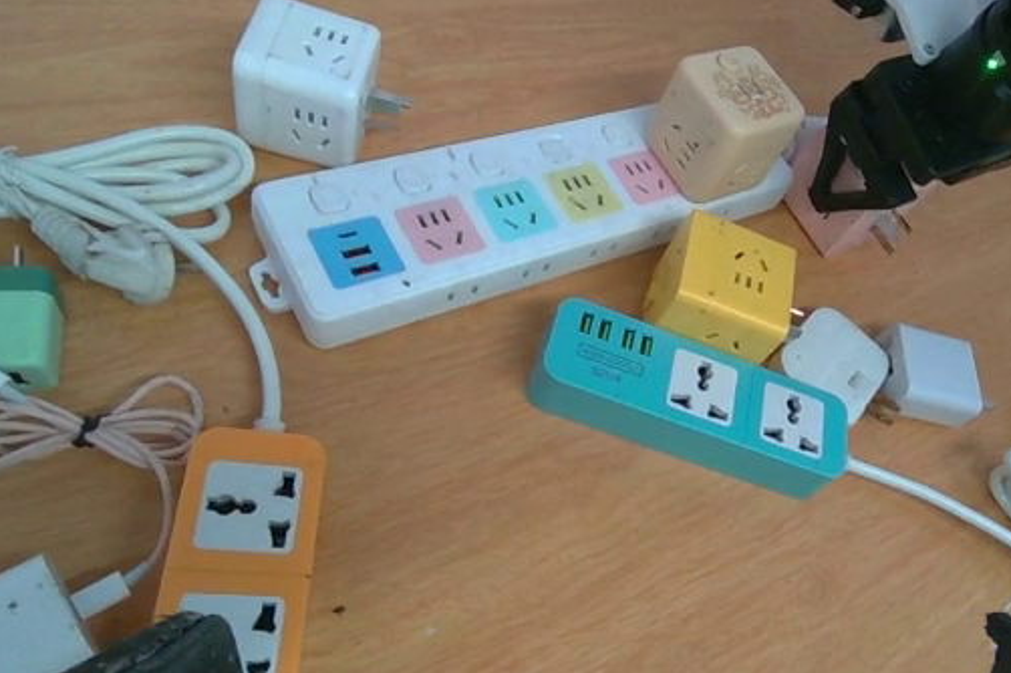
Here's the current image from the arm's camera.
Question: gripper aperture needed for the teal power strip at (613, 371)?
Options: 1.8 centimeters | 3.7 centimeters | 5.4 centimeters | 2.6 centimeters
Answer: 5.4 centimeters

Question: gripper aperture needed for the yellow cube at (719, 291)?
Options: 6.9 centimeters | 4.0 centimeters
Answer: 6.9 centimeters

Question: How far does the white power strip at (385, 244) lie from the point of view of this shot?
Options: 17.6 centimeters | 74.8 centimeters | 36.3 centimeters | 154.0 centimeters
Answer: 36.3 centimeters

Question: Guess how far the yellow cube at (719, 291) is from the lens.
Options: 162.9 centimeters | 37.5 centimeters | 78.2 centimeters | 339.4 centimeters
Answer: 37.5 centimeters

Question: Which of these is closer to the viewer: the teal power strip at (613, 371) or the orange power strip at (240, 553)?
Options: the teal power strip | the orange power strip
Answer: the orange power strip

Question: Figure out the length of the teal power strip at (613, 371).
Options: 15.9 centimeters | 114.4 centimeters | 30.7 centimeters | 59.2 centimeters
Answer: 15.9 centimeters

